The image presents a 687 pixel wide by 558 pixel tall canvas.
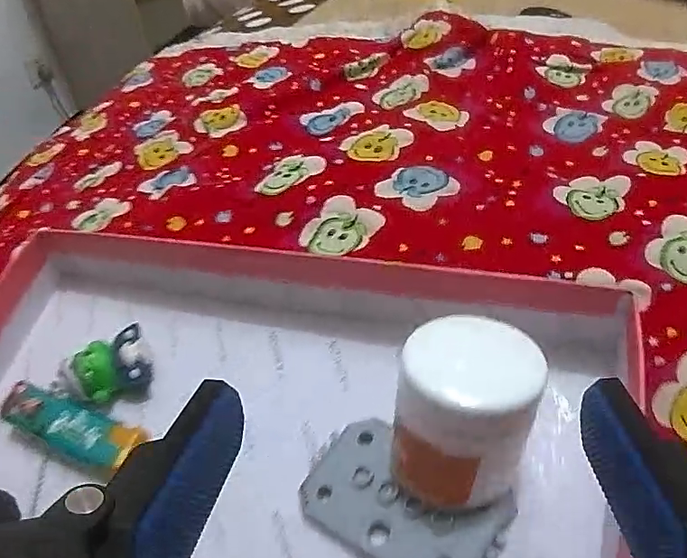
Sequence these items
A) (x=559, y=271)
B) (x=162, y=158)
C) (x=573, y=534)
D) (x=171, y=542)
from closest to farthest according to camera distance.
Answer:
(x=171, y=542), (x=573, y=534), (x=559, y=271), (x=162, y=158)

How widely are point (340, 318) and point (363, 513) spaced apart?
0.260ft

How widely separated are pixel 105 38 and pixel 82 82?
0.654ft

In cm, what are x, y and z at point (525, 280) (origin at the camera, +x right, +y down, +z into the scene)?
(5.9, 0.1, 17.5)

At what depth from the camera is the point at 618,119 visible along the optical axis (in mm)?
295

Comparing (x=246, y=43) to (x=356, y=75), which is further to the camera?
(x=246, y=43)

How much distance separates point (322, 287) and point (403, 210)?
0.07 meters

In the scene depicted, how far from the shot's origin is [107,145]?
0.40m

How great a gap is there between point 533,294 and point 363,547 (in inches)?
3.89

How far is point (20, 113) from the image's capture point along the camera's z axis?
50.50 inches

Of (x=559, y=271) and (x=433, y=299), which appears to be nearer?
(x=433, y=299)

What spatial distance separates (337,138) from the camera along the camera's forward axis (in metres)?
0.32

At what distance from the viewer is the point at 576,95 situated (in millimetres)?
325

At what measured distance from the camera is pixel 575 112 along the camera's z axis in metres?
0.30

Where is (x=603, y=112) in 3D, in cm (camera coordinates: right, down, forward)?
(15.9, -10.2, 30.5)

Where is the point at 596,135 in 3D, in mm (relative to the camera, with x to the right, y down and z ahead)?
(142, -81, 285)

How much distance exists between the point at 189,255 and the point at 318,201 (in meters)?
0.08

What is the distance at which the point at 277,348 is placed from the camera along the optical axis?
220 mm

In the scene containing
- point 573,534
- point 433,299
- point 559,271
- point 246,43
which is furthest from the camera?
point 246,43

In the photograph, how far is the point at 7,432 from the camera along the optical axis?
223 millimetres

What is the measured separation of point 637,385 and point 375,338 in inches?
3.92

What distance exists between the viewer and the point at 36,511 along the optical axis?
0.637 feet

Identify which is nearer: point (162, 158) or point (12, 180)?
point (162, 158)
